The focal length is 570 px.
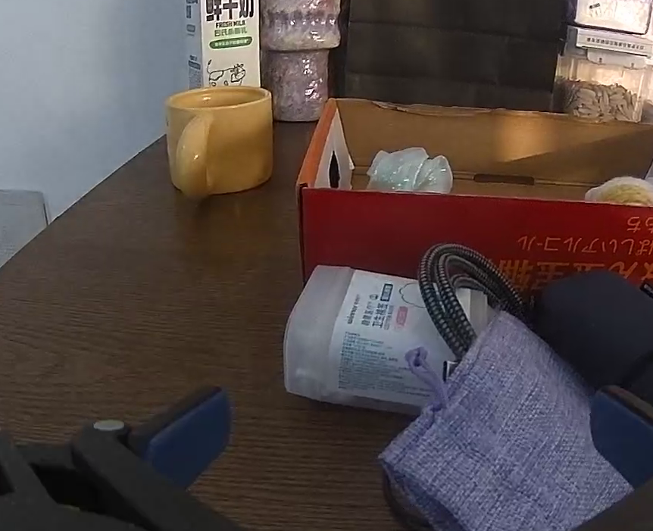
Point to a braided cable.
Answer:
(442, 297)

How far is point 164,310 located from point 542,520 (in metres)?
0.243

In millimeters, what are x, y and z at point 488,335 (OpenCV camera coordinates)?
(60, 26, 203)

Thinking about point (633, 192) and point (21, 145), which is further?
point (21, 145)

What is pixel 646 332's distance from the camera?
0.737 feet

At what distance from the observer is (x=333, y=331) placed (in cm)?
23.0

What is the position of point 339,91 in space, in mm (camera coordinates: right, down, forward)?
(13, -217, 686)

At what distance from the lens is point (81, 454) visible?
85 mm

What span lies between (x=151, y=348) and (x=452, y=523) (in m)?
0.199

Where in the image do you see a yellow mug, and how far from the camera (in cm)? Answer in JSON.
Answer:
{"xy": [223, 141], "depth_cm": 45.1}

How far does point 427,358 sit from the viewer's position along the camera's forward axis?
0.718 feet

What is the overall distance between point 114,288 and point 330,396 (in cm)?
17.7

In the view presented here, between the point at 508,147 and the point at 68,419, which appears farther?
the point at 508,147

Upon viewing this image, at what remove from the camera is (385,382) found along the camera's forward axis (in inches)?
9.03

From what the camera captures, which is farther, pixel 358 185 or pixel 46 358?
pixel 358 185

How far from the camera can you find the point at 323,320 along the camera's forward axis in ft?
0.770

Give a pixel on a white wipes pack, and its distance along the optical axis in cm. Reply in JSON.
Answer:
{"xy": [355, 345], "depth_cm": 22.6}

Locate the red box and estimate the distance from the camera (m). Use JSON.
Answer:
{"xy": [548, 251], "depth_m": 0.297}

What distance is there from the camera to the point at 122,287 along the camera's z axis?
0.345 meters

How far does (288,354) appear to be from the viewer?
0.764ft

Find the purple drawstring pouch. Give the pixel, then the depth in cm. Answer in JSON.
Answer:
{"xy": [503, 451], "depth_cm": 15.4}

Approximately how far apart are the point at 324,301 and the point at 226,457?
8.0cm
